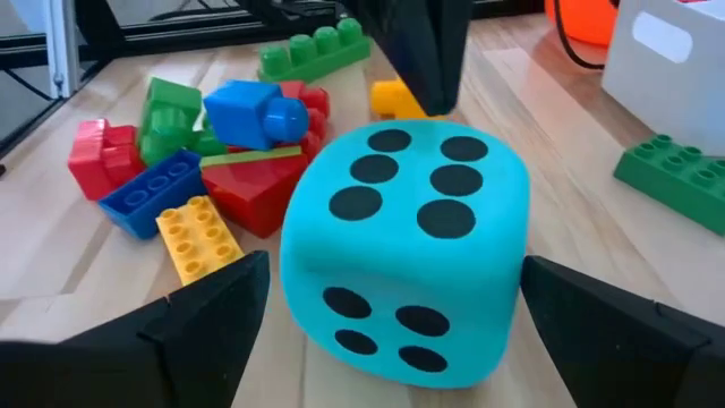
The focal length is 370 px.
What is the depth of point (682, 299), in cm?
17.2
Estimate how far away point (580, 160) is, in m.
0.25
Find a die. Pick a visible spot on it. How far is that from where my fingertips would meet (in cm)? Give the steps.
Where the fingertips would meet: at (398, 268), depth ≈ 10.9 cm
Die: at (403, 245), depth ≈ 10.3 cm
Ahead = object depth - fingertip depth = 10.3 - 10.9 = -0.6 cm
Right of the fingertips ≈ 0.1 cm
Down from the fingertips ≈ -0.7 cm
Total distance = sqrt(ahead^2 + right^2 + down^2) = sqrt((-0.6)^2 + 0.1^2 + (-0.7)^2) = 0.9 cm
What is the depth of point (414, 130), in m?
0.15
